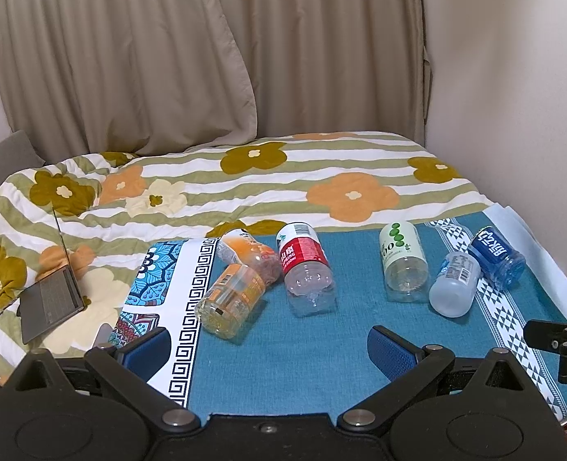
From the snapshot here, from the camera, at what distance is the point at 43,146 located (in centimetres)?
125.7

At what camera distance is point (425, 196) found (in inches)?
35.97

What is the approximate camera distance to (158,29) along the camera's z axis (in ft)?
3.545

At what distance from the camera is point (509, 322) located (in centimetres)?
33.1

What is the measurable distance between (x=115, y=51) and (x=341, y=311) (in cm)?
150.1

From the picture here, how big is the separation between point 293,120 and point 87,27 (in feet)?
3.836

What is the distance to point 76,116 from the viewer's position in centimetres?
125.6

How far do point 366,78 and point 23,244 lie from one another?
1.657 m

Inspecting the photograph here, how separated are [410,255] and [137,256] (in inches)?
28.72

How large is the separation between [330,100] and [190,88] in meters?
0.681

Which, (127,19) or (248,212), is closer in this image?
(248,212)

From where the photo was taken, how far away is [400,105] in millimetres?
1458

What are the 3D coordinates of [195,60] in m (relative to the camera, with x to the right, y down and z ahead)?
(-0.377, -0.767, 1.179)

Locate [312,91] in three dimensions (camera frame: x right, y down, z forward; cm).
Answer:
(14.6, -69.4, 141.1)

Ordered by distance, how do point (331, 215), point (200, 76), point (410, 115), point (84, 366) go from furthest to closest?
1. point (410, 115)
2. point (200, 76)
3. point (331, 215)
4. point (84, 366)

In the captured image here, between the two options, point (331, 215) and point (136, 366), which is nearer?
point (136, 366)

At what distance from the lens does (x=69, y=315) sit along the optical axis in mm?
611

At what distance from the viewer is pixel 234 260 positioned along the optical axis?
0.416m

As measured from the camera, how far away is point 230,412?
28.1 cm

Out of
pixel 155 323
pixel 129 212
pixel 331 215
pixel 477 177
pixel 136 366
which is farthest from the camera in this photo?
pixel 477 177

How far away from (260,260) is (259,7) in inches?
50.86

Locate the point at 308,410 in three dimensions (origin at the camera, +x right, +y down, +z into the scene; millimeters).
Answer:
(28, 187, 280)
